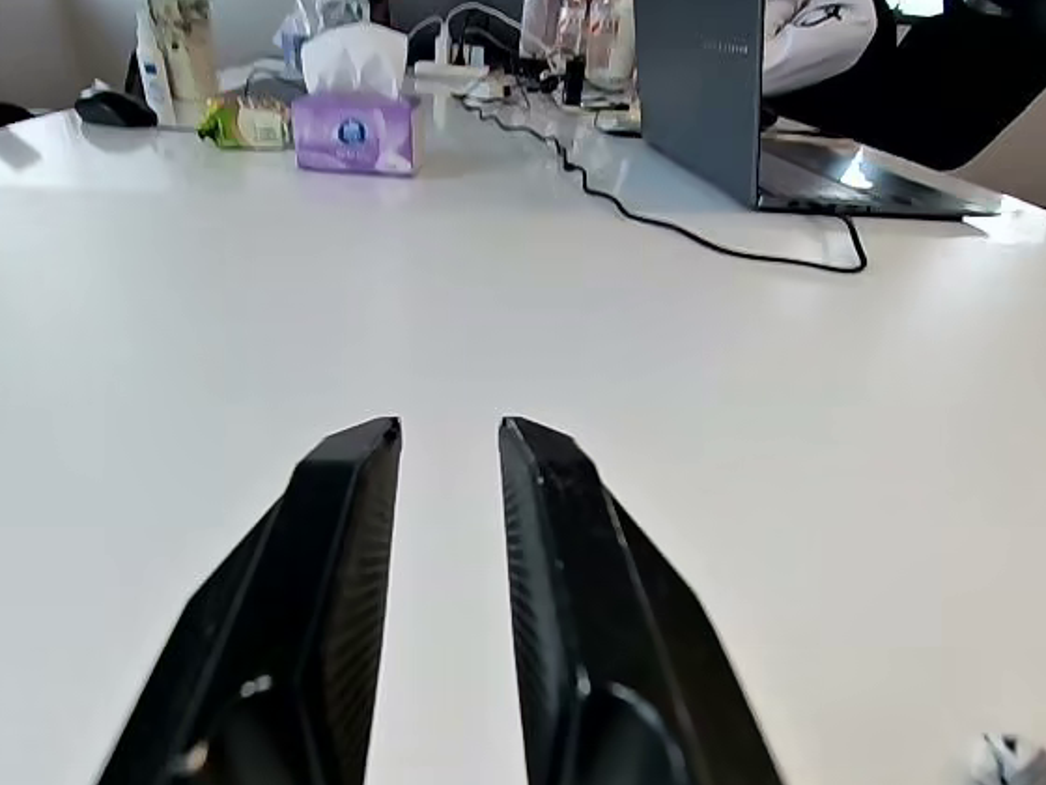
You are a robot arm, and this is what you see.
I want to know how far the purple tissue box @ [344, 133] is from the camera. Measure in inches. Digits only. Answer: 21.0
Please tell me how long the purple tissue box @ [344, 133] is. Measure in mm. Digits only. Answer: 120
